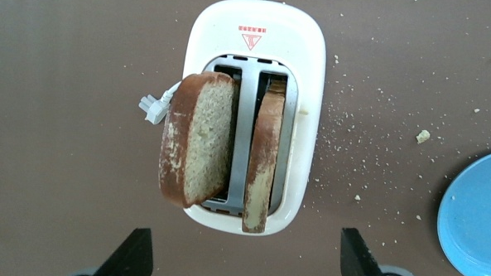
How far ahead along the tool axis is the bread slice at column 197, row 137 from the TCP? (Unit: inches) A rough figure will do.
3
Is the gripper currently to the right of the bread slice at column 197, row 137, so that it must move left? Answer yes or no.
yes
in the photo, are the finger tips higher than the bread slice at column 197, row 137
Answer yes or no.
no
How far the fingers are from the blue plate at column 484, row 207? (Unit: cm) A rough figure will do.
41
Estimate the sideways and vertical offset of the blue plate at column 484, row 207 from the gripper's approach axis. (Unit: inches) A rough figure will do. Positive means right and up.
[12, -3]
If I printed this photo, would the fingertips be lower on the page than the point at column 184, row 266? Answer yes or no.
no
